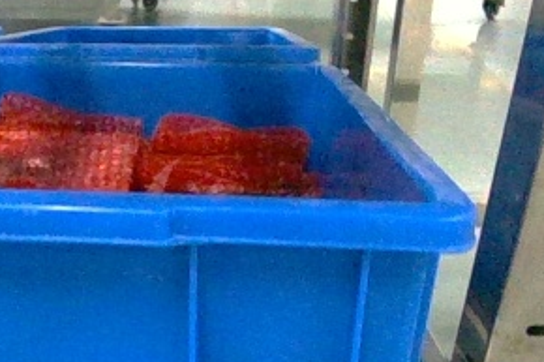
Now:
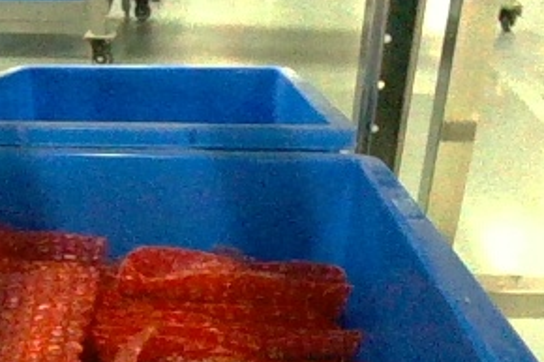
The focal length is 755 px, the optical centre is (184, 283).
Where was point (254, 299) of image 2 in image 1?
[245, 149]
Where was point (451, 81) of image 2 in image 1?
[402, 28]
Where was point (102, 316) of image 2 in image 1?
[143, 159]
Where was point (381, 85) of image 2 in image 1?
[349, 33]
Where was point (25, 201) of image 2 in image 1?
[83, 98]
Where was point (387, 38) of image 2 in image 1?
out of view
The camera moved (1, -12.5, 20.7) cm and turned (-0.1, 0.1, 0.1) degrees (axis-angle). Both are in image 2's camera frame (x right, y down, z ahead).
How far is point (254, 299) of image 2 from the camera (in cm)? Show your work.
In image 1: (245, 149)
Lens distortion: small
Corrected for the turn = (245, 149) rotated by (0.1, -0.1, -0.1) degrees = (243, 148)
Disparity in y = 148 - 299 = -151 px
Pixels from centre = 148 - 283 = -135 px
Depth = (focal length * move down - pixels from centre * move ahead) / disparity = (755 * (-12.5) - (-135) * 20.7) / (-151) = (-9437.5 - (-2794.5)) / (-151) = -6643 / (-151) = 44.0 cm
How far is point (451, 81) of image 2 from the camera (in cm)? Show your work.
In image 1: (402, 28)
Lens distortion: small
Corrected for the turn = (402, 28) rotated by (0.1, -0.1, -0.1) degrees = (400, 26)
Disparity in y = 26 - 81 = -55 px
Pixels from centre = 26 - 283 = -257 px
Depth = (focal length * move down - pixels from centre * move ahead) / disparity = (755 * (-12.5) - (-257) * 20.7) / (-55) = (-9437.5 - (-5319.9)) / (-55) = -4117.6 / (-55) = 74.9 cm
